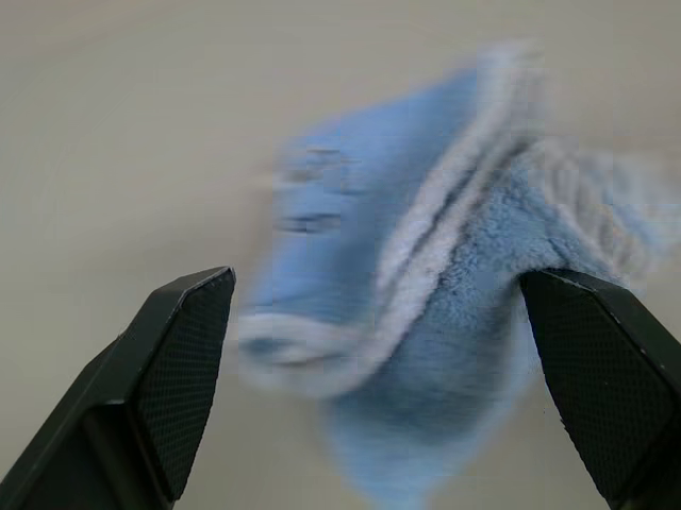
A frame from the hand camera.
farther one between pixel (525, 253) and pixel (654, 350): Pixel (525, 253)
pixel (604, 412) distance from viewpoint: 7.0 cm
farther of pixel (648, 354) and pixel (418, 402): Pixel (418, 402)
